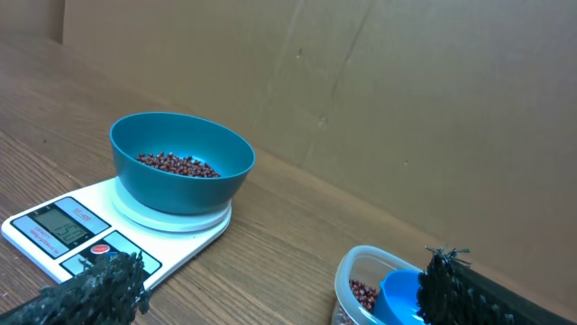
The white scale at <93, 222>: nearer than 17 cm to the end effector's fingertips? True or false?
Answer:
false
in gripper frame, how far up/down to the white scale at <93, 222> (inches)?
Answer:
It's 4.4 in down.
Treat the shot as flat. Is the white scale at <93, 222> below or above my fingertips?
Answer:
The white scale at <93, 222> appears above the fingertips in the shot.
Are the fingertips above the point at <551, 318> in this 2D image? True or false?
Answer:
True.
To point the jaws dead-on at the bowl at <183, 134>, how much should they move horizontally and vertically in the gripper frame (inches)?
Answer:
Shift 6.0 in left and 2.8 in down.
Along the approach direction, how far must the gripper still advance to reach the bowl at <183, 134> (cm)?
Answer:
33.0 cm from the fingertips.
